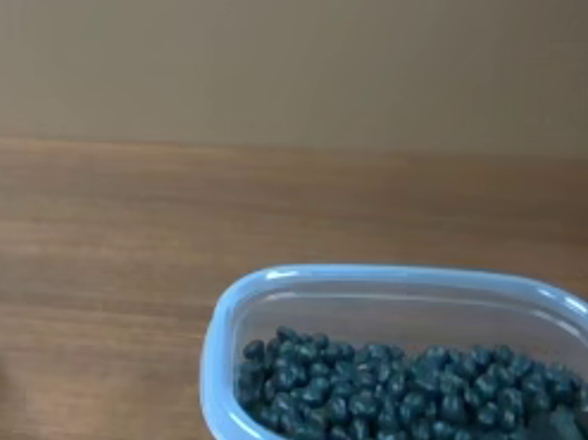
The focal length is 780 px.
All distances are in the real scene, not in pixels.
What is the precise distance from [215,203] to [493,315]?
246 millimetres

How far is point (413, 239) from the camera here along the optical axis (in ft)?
1.737

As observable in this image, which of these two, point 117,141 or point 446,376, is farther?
point 117,141

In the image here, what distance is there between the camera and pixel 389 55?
607mm

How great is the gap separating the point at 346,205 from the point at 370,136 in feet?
0.329

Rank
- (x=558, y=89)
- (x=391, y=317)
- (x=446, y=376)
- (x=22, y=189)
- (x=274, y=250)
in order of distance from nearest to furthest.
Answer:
(x=446, y=376)
(x=391, y=317)
(x=274, y=250)
(x=22, y=189)
(x=558, y=89)

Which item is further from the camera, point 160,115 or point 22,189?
point 160,115

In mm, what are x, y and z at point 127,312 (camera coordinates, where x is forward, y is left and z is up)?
(429, 94, -52)

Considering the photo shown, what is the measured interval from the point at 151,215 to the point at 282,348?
8.70 inches

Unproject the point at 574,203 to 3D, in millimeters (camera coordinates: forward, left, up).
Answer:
(594, -198, 14)

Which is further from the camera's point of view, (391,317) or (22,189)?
(22,189)

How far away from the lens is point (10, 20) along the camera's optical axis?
1.877ft

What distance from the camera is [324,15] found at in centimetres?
58.7

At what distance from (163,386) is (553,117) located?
1.333 feet

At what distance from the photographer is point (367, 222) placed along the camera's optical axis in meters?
0.544

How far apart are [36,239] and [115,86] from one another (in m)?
0.171

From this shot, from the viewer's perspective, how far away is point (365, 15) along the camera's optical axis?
58.9cm

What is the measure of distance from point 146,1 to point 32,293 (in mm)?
255

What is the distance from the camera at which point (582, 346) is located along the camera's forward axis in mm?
338

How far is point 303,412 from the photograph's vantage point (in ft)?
0.980

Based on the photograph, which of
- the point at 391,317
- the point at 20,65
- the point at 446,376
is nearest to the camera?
the point at 446,376

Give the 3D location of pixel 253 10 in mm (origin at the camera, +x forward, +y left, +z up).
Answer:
(582, 32, 160)

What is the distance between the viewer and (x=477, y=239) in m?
0.537
